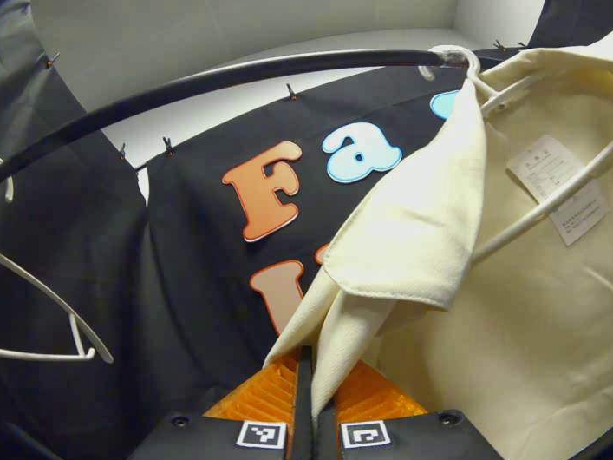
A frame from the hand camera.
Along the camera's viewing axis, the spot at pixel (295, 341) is 4.8 inches out.
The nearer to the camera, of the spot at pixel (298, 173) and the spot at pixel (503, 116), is the spot at pixel (503, 116).
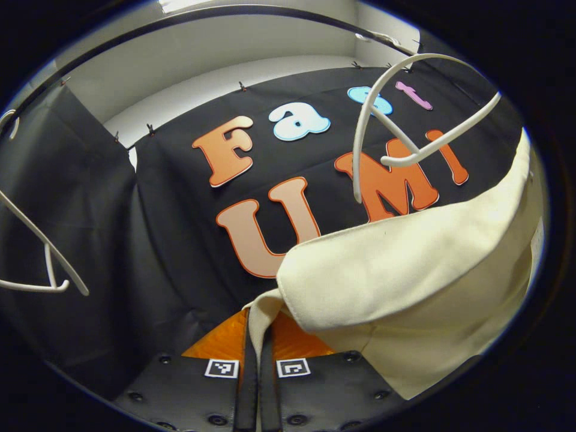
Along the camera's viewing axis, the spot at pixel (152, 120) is 38.4 inches out.
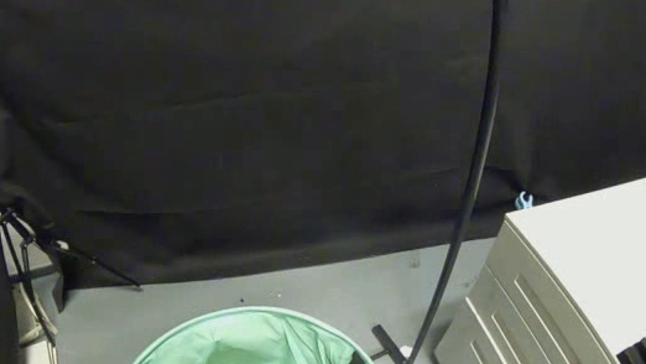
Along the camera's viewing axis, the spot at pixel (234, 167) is 37.8 inches out.
